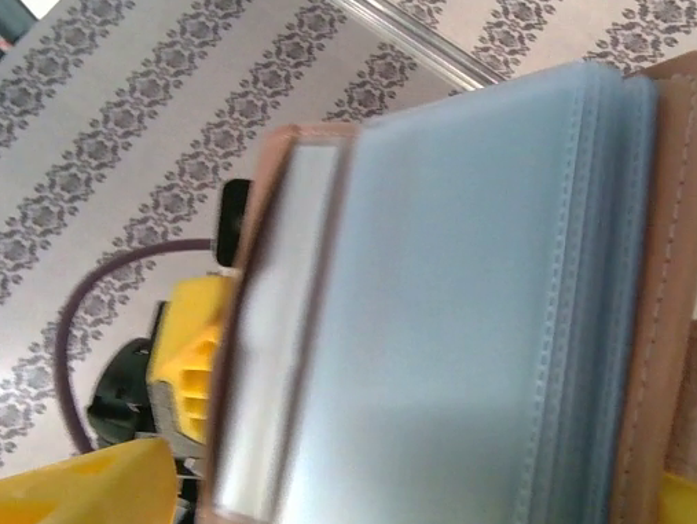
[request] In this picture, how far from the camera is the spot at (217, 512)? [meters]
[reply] About 0.13 m from the camera.
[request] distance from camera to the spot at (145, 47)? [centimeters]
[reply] Maybe 84 cm.
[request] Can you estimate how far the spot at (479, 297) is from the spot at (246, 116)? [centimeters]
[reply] Straight line: 79 cm.
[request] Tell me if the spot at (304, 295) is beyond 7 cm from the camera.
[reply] Yep
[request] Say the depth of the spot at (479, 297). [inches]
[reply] Its depth is about 3 in.
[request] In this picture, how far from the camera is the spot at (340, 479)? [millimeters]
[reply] Roughly 101 mm from the viewpoint.
